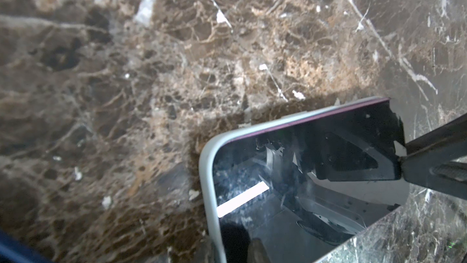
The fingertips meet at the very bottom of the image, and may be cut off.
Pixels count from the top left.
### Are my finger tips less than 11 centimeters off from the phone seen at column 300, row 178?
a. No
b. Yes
b.

